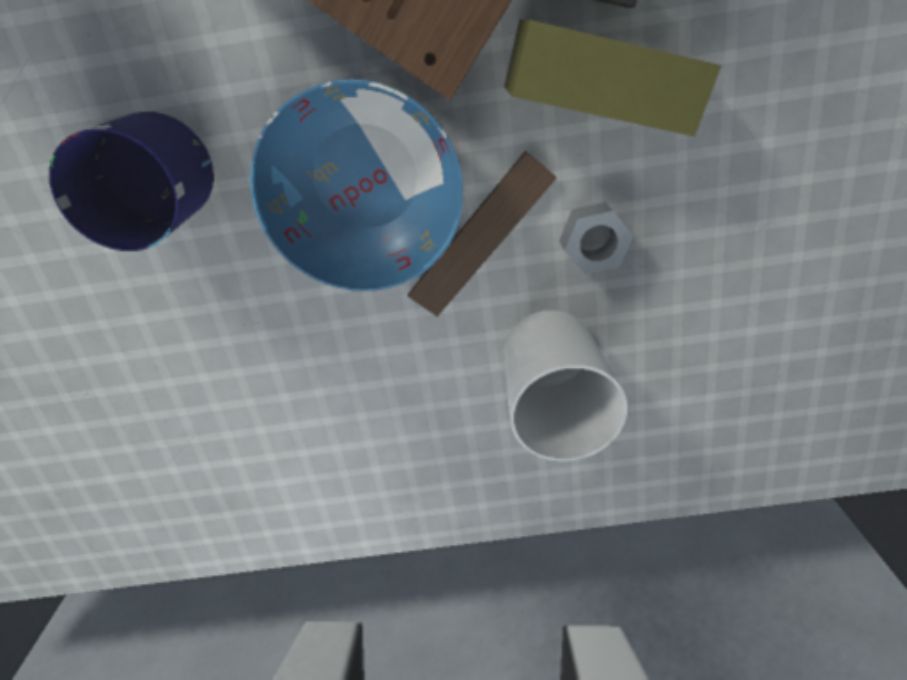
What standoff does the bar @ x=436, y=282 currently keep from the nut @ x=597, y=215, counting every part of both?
~2.3 centimetres
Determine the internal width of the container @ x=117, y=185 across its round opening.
~6.4 centimetres
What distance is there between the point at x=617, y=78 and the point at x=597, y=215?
~8.5 centimetres
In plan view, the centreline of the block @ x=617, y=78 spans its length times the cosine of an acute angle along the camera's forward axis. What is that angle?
~76°
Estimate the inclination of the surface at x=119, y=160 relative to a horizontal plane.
~0°
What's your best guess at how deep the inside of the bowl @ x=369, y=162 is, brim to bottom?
~4.0 centimetres
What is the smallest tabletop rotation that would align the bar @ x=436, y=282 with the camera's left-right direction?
~52°
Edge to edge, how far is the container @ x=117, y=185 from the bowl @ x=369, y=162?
~3.5 centimetres
